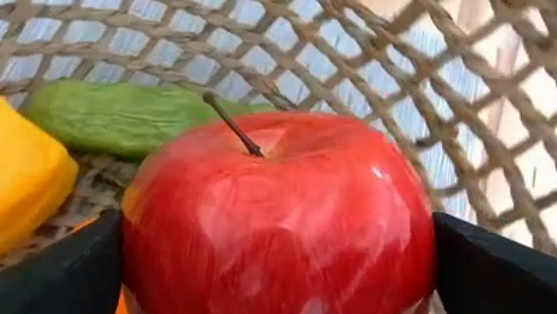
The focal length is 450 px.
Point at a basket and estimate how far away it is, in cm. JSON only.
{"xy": [442, 23], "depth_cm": 19.2}
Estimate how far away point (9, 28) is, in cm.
23.0
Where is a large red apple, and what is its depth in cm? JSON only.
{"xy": [280, 240], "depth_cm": 8.0}
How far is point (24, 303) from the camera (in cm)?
6.4
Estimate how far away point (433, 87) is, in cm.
21.1
